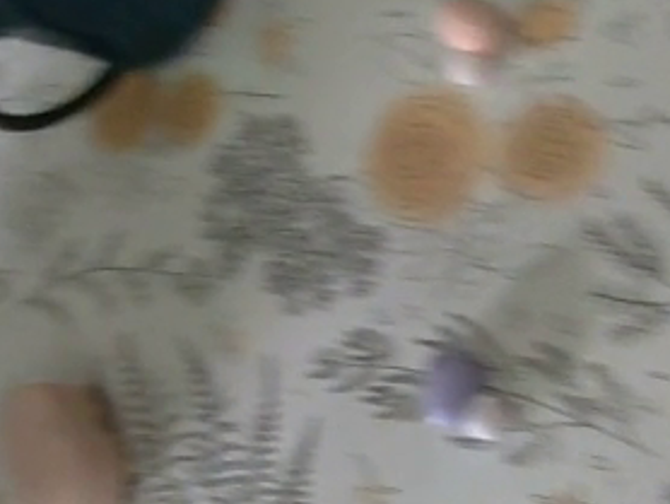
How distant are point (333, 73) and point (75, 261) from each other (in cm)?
14.0

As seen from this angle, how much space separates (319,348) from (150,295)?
0.272 feet

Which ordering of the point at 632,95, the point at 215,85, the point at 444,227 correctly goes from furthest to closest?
the point at 215,85 → the point at 444,227 → the point at 632,95

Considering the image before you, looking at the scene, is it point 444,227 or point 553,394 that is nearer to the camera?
point 553,394

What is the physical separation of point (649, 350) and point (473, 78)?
3.67 inches

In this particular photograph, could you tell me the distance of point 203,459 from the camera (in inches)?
12.76

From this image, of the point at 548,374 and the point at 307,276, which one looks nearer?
the point at 548,374

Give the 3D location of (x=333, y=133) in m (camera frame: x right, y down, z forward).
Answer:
(0.000, -0.039, 0.308)

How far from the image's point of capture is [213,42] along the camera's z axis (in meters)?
0.349

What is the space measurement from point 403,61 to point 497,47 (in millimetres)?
35

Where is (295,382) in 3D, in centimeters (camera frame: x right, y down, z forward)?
(-1.3, 4.2, 30.5)

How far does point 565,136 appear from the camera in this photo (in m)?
0.258

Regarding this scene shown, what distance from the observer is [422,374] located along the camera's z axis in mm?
275

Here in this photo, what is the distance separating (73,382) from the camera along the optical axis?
1.222 ft

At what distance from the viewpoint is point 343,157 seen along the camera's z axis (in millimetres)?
305

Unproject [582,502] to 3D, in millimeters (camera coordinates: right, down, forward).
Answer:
(64, 65, 241)

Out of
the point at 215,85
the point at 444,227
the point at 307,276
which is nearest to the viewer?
the point at 444,227

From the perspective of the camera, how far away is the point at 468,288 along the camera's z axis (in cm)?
27.0

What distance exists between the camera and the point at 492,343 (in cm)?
26.3

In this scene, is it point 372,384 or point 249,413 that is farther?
point 249,413

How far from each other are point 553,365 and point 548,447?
0.071 ft

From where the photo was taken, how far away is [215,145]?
0.341 metres

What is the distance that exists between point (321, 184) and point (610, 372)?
0.114 metres
